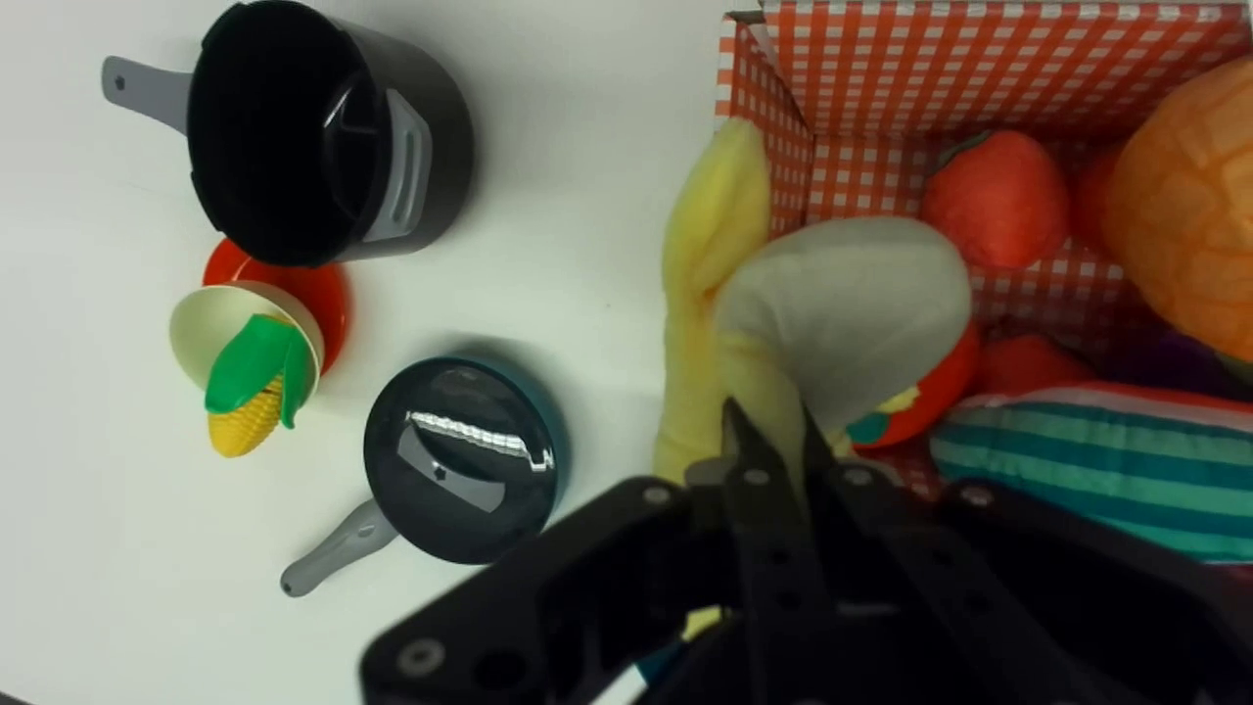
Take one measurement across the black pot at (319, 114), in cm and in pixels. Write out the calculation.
True size ≈ 12.2 cm
Edge pixels: (202, 206), (399, 41)
Apparent size = √((399 - 202)² + (206 - 41)²) = 257 px
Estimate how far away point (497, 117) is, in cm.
38.0
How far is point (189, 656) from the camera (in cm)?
50.2
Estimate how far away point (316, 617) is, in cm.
46.7
